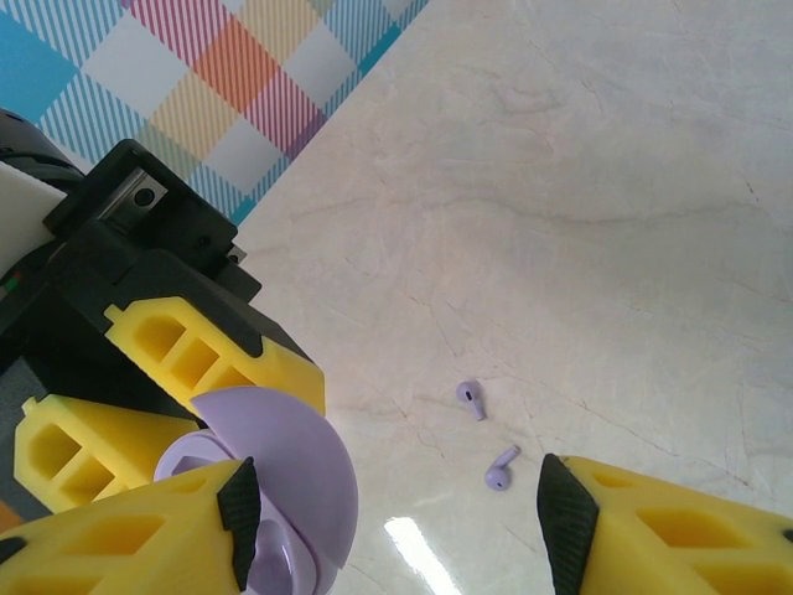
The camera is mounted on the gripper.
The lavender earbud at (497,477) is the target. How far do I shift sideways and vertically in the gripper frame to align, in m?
right by 0.073 meters, then down by 0.193 meters

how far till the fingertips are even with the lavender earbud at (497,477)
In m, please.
0.185 meters

